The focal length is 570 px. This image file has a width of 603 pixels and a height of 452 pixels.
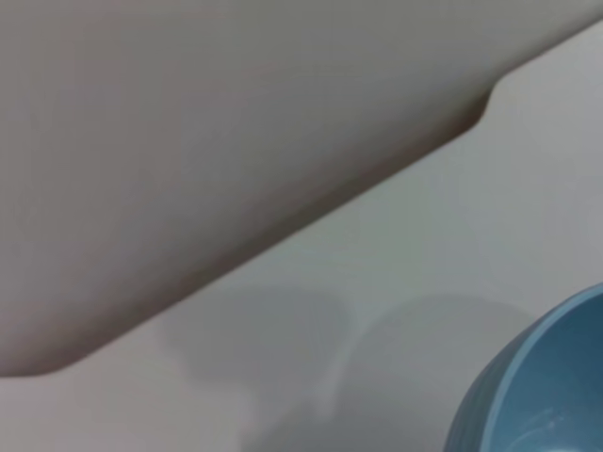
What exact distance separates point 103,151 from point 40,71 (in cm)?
5.2

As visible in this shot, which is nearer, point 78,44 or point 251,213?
point 78,44

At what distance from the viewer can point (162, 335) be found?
330 mm

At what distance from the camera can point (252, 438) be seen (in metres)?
0.299

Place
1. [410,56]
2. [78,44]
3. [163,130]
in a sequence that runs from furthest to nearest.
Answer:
[410,56] > [163,130] > [78,44]

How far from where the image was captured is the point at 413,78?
37.2 centimetres

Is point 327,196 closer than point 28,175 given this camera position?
No

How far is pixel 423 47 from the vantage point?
354 mm

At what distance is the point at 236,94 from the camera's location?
28.3 centimetres

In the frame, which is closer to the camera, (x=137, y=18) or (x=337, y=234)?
(x=137, y=18)

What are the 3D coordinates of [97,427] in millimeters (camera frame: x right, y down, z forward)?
(-103, 105, 303)

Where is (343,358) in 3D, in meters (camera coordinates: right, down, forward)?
(0.027, 0.073, 0.321)

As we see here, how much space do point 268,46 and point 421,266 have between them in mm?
162

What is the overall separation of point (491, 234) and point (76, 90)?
0.254 metres

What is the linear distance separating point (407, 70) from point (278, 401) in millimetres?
214

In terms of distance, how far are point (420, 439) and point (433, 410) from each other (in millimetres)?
17

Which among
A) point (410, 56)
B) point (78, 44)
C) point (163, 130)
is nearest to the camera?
point (78, 44)

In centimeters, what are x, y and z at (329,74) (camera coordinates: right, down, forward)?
(1.9, -8.5, 31.6)

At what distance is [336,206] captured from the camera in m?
0.431

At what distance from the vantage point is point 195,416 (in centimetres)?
30.5

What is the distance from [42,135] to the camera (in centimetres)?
23.3

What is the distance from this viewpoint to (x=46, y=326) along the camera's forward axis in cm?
32.6

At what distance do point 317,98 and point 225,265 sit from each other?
0.135 meters
